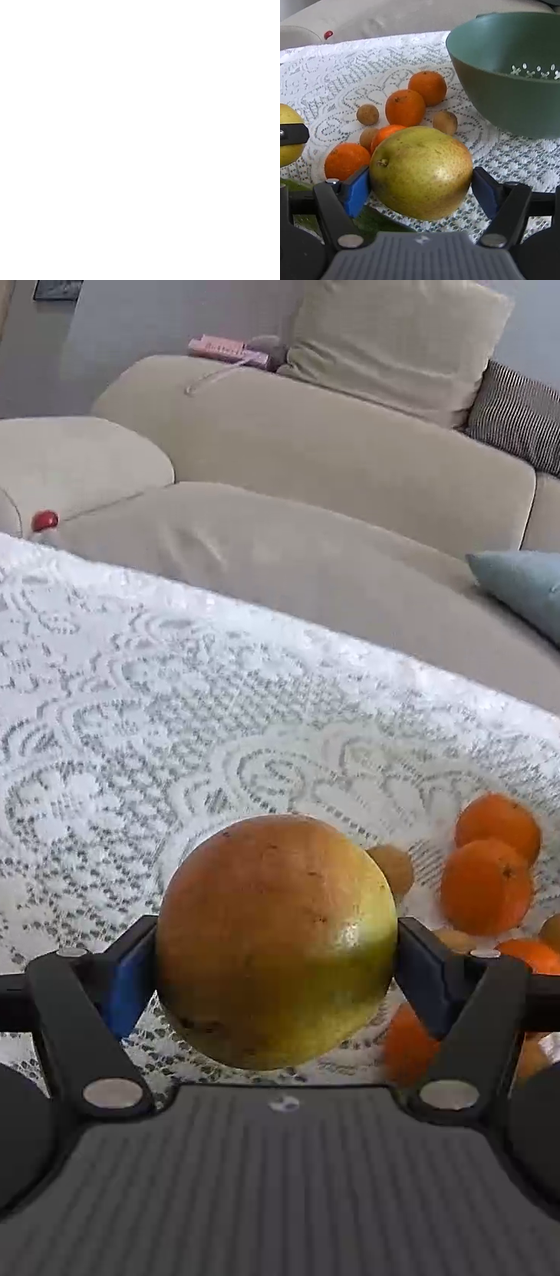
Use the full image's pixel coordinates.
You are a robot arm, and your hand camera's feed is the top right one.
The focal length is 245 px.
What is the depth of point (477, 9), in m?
0.61
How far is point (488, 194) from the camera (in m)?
0.10
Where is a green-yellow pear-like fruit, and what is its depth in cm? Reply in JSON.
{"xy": [422, 174], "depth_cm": 11.7}
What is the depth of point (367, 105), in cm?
28.9
